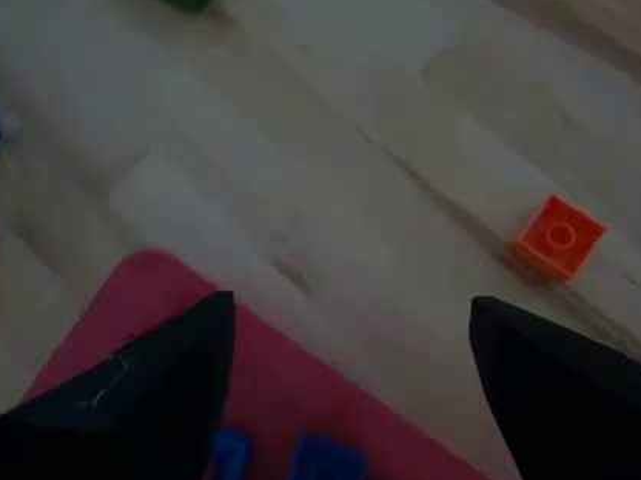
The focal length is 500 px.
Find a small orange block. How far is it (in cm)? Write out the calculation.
Pixel: (557, 236)
Edges: (534, 271), (578, 210)
Span in pixels = √((578 - 534)² + (271 - 210)²) = 75 px
Real span ≈ 3.7 cm
Distance = focal length × real span / span in pixels = 500 × 3.7 / 75 = 24.7 cm
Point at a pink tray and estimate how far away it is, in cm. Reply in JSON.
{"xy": [140, 291], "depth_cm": 21.3}
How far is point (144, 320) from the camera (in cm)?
21.1
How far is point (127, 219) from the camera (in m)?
0.292
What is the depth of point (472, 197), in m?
0.277
